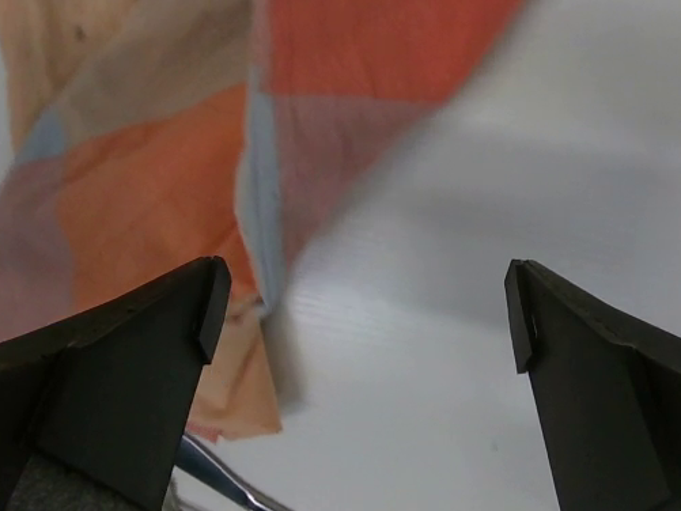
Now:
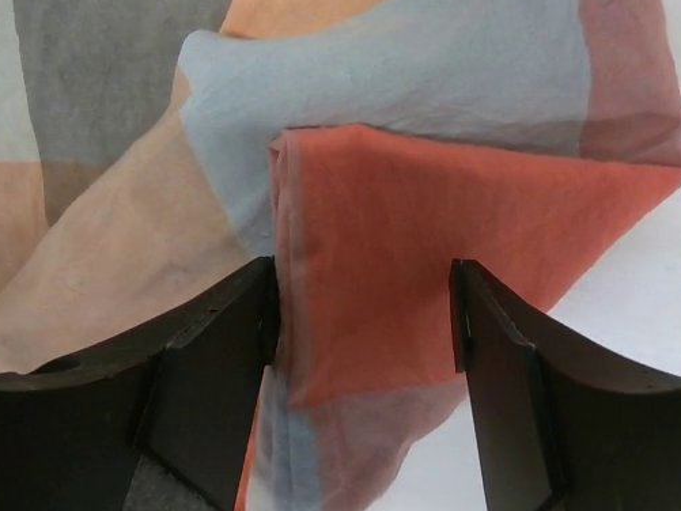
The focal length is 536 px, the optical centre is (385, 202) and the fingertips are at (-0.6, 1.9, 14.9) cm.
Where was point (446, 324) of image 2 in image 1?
[391, 52]
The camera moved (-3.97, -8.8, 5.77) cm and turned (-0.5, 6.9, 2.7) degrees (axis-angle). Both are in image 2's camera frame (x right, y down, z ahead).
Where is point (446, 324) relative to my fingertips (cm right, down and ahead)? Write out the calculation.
In image 1: (391, 52)
Lens distortion: small
With the camera's turn undone = (391, 52) rotated by (0.5, -6.9, -2.7) degrees = (319, 47)
Disparity in y = 47 - 324 = -277 px
Pixels from centre = 47 - 202 = -155 px
Depth = (focal length · move down - pixels from centre · move ahead) / disparity = (536 · (-8.8) - (-155) · 5.77) / (-277) = (-4716.8 - (-894.35)) / (-277) = -3822.45 / (-277) = 13.8 cm
Right of the camera = (x - centre x) · depth / focal length = (446 - 385) · 13.8 / 536 = 1.6 cm
Down from the camera = (y - centre y) · depth / focal length = (324 - 202) · 13.8 / 536 = 3.1 cm
From the fingertips = (right, down, depth) - fingertips = (1.6, 3.1, 13.8) - (-0.6, 1.9, 14.9) = (2.2, 1.2, -1.1) cm
Is that point where the fingertips would close? maybe
